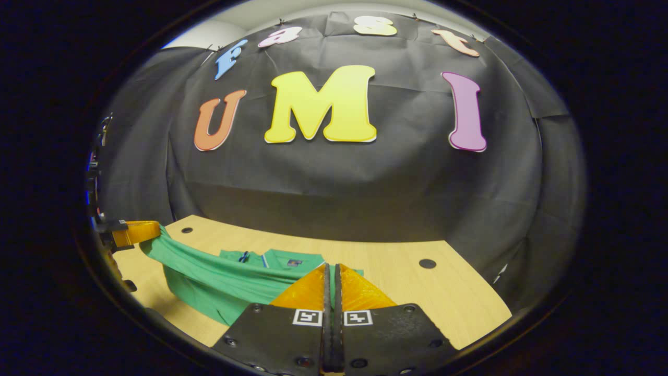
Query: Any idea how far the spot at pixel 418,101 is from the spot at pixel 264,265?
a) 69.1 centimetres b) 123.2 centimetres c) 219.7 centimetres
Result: a) 69.1 centimetres
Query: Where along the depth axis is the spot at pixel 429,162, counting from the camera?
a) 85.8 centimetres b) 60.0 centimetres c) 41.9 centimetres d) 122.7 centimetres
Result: c) 41.9 centimetres
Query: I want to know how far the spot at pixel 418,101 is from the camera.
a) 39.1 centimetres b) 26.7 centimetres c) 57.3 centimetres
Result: a) 39.1 centimetres
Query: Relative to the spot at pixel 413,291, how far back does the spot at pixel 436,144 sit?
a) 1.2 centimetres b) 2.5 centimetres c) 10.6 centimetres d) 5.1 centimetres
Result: c) 10.6 centimetres
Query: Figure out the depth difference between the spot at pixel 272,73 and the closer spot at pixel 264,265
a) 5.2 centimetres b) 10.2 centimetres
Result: b) 10.2 centimetres
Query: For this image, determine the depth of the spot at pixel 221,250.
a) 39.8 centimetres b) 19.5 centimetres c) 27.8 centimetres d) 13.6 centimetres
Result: a) 39.8 centimetres
